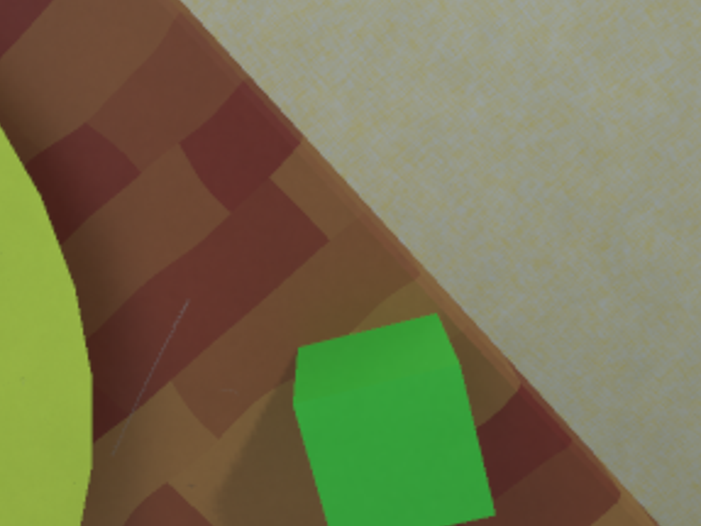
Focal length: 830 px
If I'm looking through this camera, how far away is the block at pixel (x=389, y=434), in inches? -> Close to 7.3 inches.
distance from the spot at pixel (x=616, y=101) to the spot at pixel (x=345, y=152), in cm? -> ~36.7 centimetres
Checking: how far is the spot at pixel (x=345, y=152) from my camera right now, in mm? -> I'd say 1130 millimetres.
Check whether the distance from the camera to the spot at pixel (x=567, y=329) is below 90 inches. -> Yes
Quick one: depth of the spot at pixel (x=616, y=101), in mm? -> 1126 millimetres or so.
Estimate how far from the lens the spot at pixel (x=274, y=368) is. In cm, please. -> Somewhere near 22.0 centimetres.
